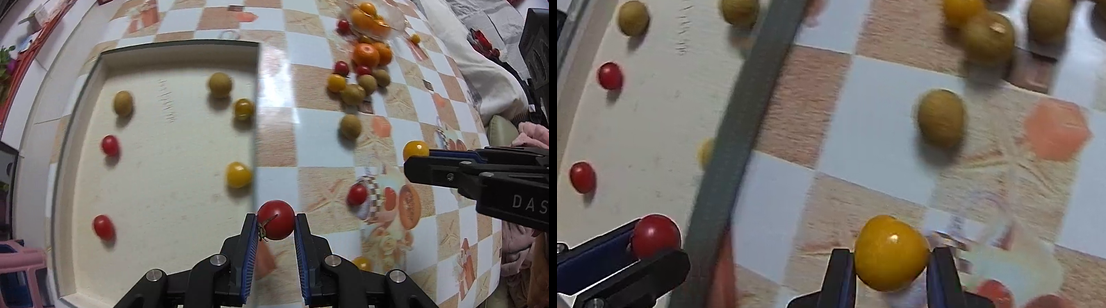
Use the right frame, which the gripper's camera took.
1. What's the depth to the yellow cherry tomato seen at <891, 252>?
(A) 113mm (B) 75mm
(A) 113mm
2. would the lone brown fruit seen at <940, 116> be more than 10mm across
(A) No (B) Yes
(B) Yes
